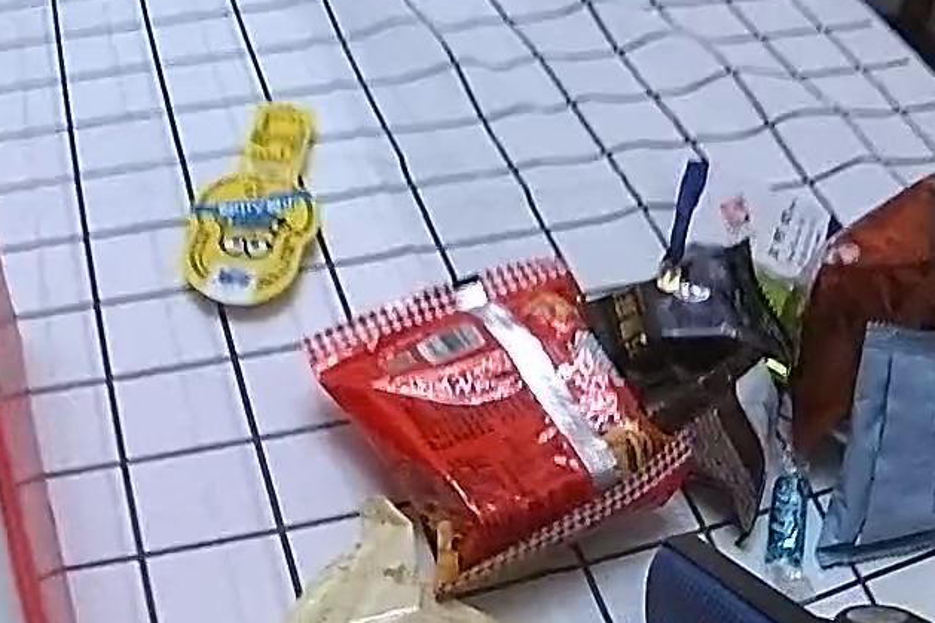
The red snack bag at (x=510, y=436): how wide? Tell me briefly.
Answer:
3.1in, roughly.
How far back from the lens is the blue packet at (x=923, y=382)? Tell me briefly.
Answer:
Depth: 13.0in.
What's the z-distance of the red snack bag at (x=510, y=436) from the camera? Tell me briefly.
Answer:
13.2in.
